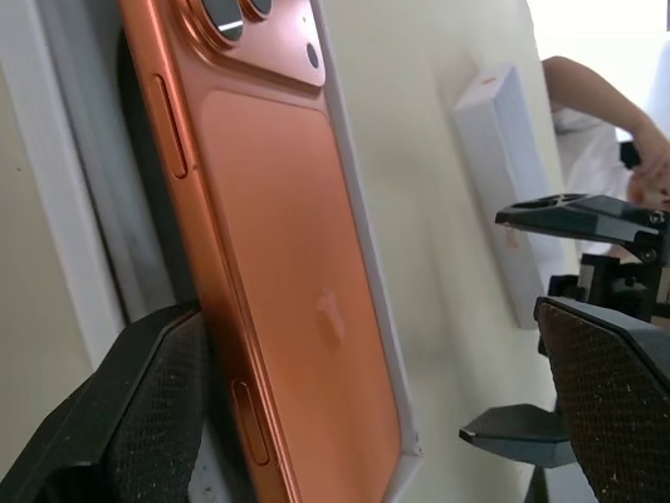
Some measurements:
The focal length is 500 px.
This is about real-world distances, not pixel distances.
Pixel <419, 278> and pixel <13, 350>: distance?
0.184 metres
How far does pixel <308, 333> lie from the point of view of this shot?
0.112 metres
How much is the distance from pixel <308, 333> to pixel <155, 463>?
0.051 metres
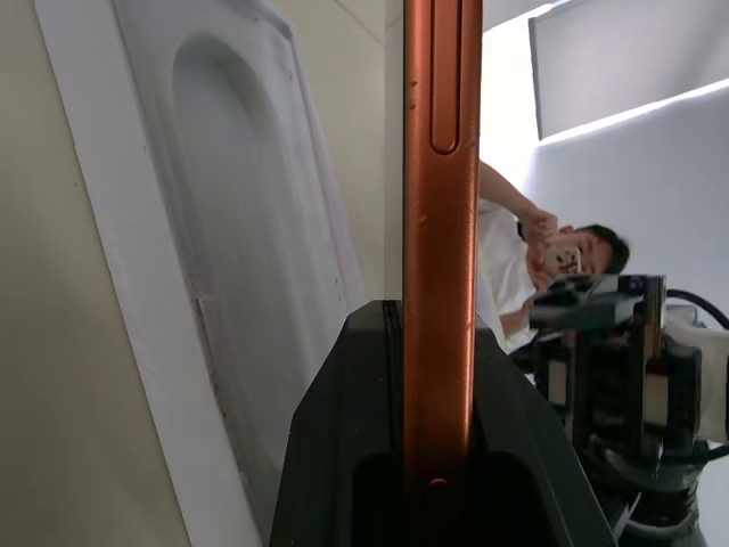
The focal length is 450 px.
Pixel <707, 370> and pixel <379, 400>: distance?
0.176 metres
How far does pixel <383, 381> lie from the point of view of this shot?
0.068 metres
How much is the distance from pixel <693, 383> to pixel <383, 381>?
0.159 metres
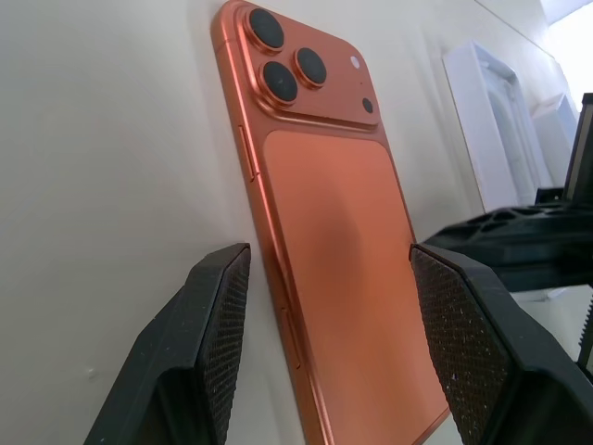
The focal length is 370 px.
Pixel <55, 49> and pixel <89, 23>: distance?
0.011 metres
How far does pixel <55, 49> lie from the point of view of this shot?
0.085 metres
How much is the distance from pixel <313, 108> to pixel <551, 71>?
0.543 metres
